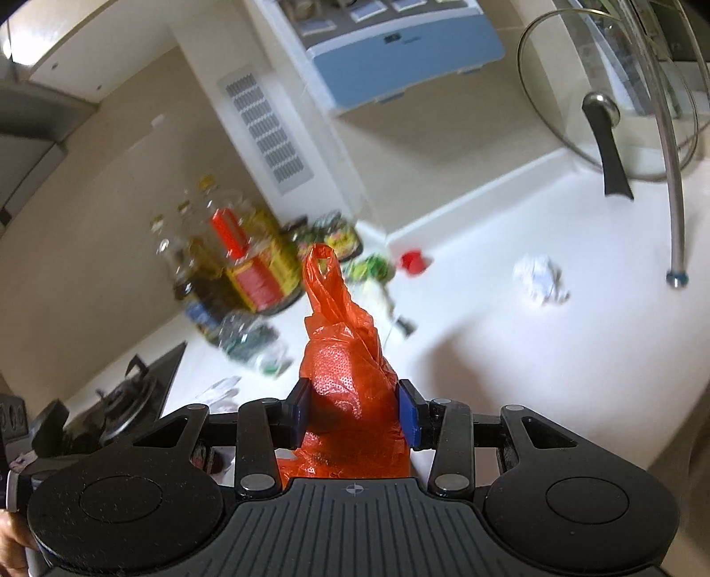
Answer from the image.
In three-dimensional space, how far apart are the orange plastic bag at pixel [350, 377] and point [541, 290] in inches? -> 10.2
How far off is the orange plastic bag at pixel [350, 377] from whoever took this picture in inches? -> 5.3
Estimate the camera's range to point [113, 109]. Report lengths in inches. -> 23.3
